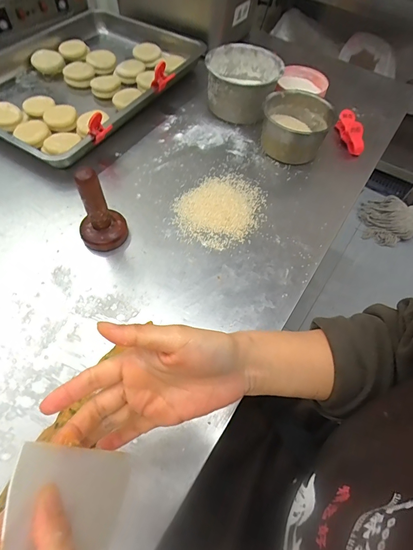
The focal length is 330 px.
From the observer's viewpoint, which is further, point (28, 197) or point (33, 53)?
point (33, 53)

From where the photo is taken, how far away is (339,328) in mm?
312

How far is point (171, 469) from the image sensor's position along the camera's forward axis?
35.9 cm

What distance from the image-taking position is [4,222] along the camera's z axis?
51.7cm

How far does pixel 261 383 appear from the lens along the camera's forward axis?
273 millimetres

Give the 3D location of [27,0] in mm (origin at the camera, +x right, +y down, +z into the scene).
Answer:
(-722, -1109, 1340)

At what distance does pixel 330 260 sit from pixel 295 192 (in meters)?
1.056

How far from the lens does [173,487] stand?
35.1 cm

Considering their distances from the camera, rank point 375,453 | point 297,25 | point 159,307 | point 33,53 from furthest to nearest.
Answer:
1. point 297,25
2. point 33,53
3. point 159,307
4. point 375,453

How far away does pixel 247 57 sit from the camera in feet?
2.260

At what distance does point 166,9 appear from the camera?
0.766 metres

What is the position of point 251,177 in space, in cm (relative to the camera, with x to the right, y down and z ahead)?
(8.3, -17.9, 60.9)

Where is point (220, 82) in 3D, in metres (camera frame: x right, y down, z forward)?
(0.026, -0.364, 0.626)

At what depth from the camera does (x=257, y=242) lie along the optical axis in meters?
0.528

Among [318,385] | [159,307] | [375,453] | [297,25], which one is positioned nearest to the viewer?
[375,453]

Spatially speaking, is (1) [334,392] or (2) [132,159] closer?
(1) [334,392]

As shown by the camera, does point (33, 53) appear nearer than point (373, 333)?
No

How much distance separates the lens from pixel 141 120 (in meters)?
0.672

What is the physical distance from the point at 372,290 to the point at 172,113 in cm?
127.5

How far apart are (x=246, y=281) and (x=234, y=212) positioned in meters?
0.133

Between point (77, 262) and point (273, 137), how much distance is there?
0.409m

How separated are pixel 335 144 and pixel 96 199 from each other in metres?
0.507

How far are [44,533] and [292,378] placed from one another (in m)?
0.198
